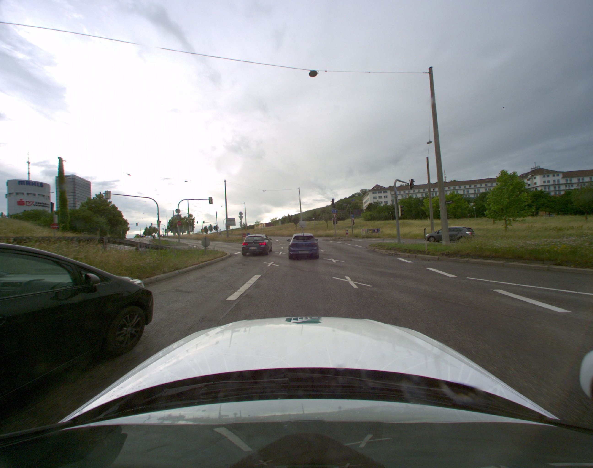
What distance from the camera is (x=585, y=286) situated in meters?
5.71

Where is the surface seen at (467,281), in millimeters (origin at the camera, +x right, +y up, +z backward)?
(4960, -1428, -6583)

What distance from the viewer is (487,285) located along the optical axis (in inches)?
239

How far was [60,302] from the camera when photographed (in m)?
2.20

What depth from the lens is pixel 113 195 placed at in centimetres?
2514

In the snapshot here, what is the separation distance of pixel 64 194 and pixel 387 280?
4067 centimetres

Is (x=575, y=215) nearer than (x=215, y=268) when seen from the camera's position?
No

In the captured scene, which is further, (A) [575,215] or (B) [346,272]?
(A) [575,215]

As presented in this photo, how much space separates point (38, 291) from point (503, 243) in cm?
1373

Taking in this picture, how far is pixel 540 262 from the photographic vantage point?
842 centimetres

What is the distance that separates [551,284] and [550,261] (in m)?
3.36

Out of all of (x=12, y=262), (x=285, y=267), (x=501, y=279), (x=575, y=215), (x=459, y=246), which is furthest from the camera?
(x=575, y=215)

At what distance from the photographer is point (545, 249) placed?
28.4 feet

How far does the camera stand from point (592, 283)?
5.96 meters

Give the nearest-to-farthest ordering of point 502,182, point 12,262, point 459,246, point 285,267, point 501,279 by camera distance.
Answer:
point 12,262, point 501,279, point 285,267, point 459,246, point 502,182

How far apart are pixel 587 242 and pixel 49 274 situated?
571 inches

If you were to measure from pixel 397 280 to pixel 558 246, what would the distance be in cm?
698

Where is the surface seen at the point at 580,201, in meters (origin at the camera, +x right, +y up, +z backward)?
(43.62, 4.81, -34.55)

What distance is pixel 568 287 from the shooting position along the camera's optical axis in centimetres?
578

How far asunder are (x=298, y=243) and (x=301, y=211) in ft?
141

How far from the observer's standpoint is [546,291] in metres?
5.45

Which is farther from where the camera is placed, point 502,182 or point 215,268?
point 502,182

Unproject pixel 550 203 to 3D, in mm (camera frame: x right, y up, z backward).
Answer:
(68195, 7932, -60634)
